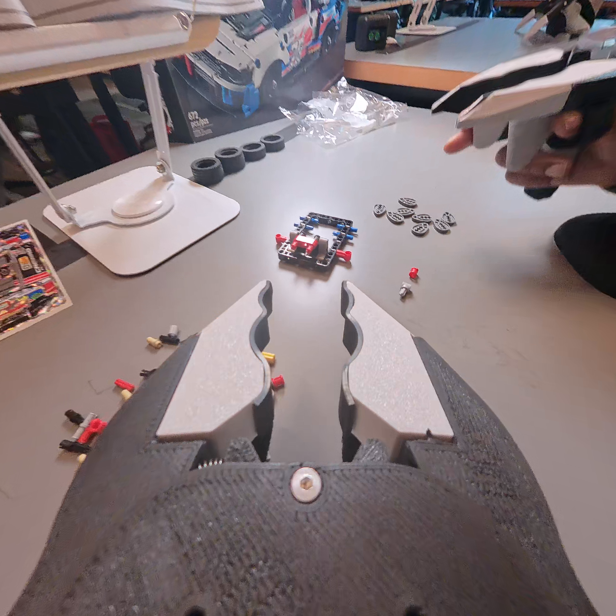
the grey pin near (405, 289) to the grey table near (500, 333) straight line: 0.082 m.
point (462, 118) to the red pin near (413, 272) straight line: 0.121 m.
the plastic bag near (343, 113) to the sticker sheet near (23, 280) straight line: 0.559 m.
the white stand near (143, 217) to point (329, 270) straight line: 0.239 m.
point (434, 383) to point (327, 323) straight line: 0.148 m.
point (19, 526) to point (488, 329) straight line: 0.333 m.
